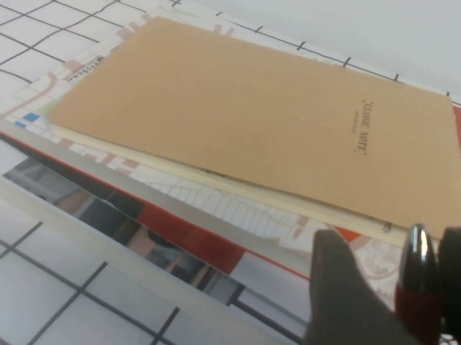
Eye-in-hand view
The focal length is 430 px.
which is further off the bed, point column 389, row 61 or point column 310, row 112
point column 310, row 112
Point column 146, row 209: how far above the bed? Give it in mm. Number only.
37
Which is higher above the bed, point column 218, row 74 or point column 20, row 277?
point column 218, row 74
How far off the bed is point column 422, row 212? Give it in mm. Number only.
61
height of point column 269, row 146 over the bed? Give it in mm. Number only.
60
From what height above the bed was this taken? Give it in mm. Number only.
202
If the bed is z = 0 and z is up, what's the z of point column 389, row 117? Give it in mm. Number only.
59
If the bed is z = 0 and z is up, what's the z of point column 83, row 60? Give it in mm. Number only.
52
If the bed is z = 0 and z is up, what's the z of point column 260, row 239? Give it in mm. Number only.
48
